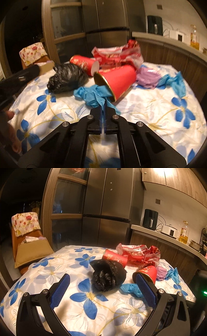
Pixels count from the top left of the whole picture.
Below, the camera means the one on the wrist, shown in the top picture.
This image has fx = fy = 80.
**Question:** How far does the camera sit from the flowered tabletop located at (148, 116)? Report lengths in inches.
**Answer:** 4.8 inches.

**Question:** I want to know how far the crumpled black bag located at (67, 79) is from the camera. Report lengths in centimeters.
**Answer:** 16.8 centimeters.

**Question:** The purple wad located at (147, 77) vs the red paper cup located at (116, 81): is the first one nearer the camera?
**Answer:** No.

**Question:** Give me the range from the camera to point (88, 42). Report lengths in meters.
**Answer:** 1.089 meters.

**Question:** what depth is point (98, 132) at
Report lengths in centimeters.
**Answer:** 6.8 centimeters.

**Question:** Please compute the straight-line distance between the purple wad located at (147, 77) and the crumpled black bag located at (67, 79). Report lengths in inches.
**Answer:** 7.8 inches.

